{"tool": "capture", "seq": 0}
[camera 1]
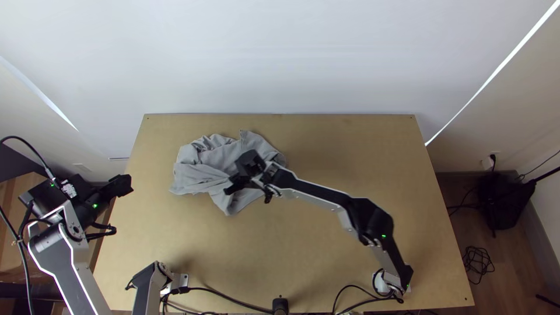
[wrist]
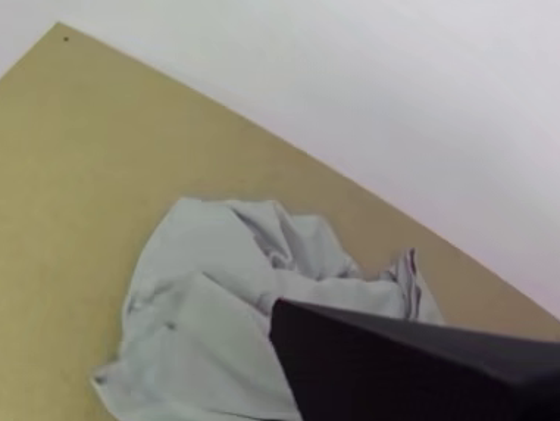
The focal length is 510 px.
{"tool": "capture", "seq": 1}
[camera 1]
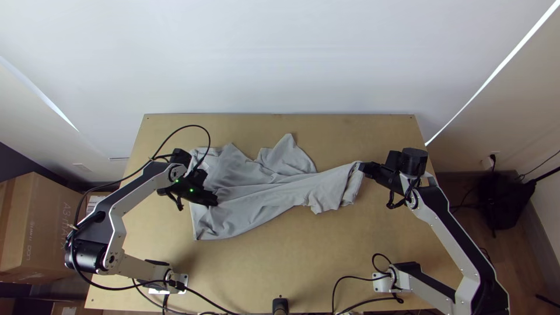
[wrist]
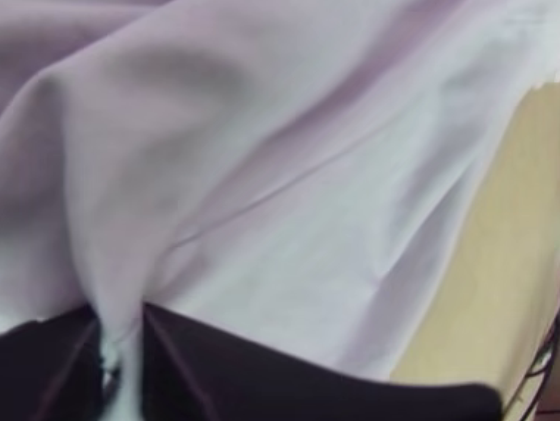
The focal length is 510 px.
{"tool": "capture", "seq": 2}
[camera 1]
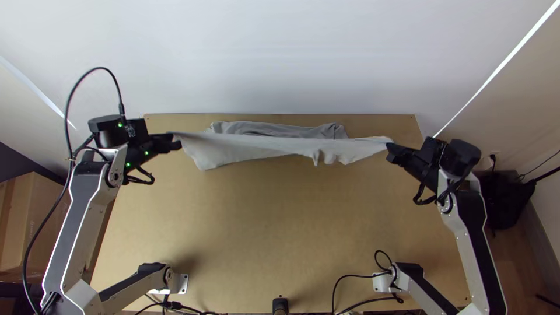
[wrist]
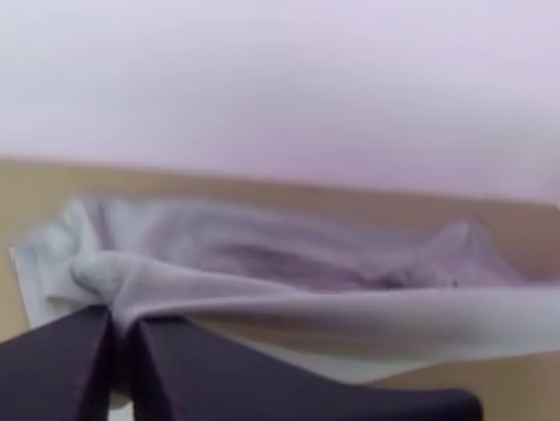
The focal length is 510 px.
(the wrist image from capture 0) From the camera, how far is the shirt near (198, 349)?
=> 34.5 centimeters from the camera.
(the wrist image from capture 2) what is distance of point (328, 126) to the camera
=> Looks like 56.7 centimeters.
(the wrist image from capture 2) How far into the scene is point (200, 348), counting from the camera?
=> About 7.3 centimeters from the camera.
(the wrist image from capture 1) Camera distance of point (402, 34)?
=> Roughly 17.5 centimeters.
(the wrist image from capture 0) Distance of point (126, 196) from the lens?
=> Estimated at 44.5 centimeters.
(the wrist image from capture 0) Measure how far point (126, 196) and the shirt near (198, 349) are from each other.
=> It comes to 17.1 centimeters.
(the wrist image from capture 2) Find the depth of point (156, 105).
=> That's 47.0 centimeters.
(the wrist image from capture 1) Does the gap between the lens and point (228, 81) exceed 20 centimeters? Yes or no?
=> no
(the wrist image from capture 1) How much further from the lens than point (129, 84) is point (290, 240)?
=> 5.8 centimeters behind.
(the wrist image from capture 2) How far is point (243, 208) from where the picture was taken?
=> 52.6 centimeters.
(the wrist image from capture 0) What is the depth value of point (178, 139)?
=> Roughly 52.2 centimeters from the viewpoint.
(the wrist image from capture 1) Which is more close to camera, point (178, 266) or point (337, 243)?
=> Going with point (178, 266).
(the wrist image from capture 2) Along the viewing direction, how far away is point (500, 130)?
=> Maybe 68.8 centimeters.
